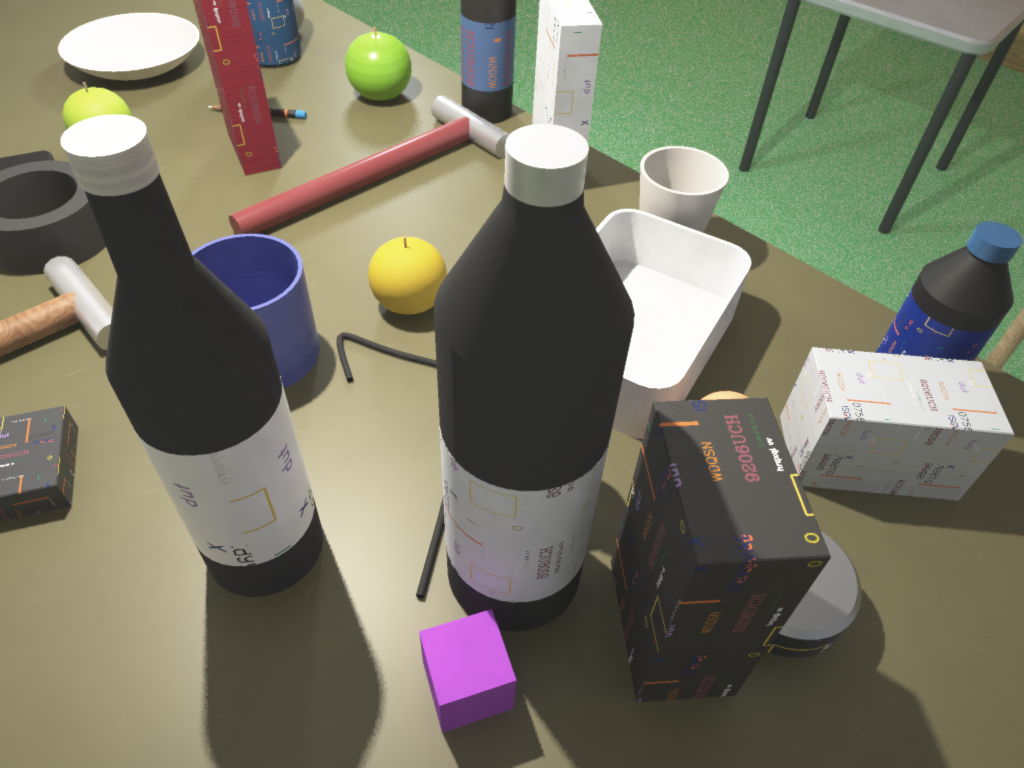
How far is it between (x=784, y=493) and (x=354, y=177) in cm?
56.8

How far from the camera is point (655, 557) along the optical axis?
15.55 inches

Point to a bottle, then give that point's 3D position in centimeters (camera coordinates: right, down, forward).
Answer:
[528,386], at (0.7, 0.1, 30.7)

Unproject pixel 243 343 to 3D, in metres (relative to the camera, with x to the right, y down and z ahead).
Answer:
(-0.126, -0.019, 0.359)

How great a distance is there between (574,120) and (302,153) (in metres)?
0.303

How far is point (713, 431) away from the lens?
14.82 inches

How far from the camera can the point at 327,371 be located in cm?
61.8

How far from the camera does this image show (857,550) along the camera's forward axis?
20.66 inches

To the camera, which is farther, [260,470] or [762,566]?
[260,470]

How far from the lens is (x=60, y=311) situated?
623 mm

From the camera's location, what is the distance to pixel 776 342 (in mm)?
660

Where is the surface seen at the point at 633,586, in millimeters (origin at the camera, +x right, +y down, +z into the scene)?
(71, 119, 447)

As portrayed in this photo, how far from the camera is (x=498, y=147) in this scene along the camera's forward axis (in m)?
0.828

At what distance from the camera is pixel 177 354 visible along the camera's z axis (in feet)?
1.110

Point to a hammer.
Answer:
[60, 310]

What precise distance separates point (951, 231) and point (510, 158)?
6.266ft

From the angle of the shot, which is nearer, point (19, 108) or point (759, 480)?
point (759, 480)

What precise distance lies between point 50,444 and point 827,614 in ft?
1.710

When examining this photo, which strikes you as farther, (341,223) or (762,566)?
(341,223)
